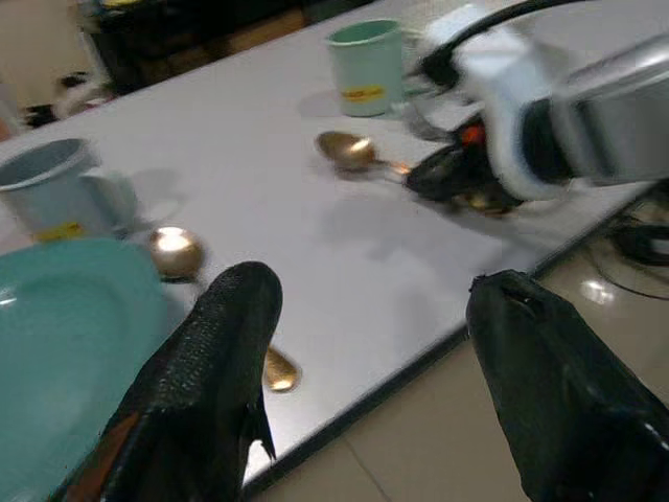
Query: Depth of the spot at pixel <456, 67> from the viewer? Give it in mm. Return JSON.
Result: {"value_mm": 217}
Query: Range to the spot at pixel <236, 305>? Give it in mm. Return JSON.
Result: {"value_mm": 76}
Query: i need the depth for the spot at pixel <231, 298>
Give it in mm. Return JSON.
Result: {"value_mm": 77}
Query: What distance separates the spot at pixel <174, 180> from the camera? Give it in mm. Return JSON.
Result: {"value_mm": 433}
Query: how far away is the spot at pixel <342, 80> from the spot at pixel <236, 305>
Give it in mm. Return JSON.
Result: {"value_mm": 413}
